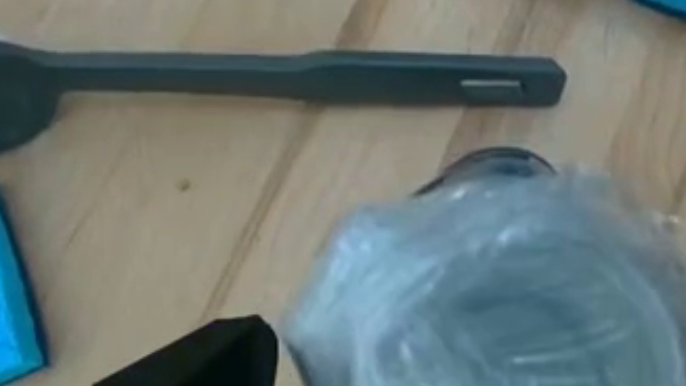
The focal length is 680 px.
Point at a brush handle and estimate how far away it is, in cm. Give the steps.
Position in the image: (338, 78)
Endpoints: (57, 74), (563, 80)
Size in pixels = sqrt((563 - 57)**2 + (80 - 74)**2) = 506 px
Physical size ~ 15.1 cm
Distance = focal length * physical size / size in pixels = 680 * 15.1 / 506 = 20.3 cm
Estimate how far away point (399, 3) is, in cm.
22.3
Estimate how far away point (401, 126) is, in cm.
21.5
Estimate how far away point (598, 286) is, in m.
0.084
